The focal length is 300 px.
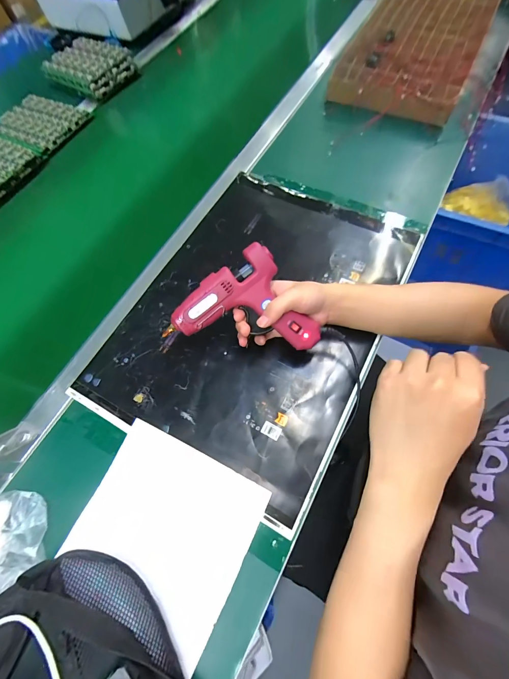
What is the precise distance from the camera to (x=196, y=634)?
0.310 meters

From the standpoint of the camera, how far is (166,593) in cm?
32.5

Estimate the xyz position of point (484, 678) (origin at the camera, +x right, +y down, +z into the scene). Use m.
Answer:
(0.123, 0.182, 0.160)

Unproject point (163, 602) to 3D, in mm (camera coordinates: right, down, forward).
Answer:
(-98, 284, 321)

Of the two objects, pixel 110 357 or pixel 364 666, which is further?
pixel 110 357

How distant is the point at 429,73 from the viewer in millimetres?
599

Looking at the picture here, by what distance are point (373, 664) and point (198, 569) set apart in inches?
7.53

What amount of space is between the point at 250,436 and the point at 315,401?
3.89 inches

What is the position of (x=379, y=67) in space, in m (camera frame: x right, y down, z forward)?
(0.252, -0.547, 0.598)

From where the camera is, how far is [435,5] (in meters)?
0.663

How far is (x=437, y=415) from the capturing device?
23.2cm

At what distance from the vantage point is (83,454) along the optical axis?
393mm

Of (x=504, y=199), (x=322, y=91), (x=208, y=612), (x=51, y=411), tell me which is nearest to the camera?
(x=208, y=612)

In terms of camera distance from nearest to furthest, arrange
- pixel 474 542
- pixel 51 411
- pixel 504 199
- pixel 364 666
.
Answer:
pixel 474 542 < pixel 364 666 < pixel 51 411 < pixel 504 199

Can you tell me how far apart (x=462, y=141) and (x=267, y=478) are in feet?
2.399

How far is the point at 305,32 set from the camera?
138.9 cm

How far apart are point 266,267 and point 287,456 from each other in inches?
9.34

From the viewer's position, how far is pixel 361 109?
24.45 inches

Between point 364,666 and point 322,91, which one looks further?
point 322,91

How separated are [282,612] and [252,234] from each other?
867 millimetres

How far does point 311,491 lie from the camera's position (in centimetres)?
36.2

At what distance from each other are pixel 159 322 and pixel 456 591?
43.3 cm

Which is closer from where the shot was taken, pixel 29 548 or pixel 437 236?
pixel 29 548
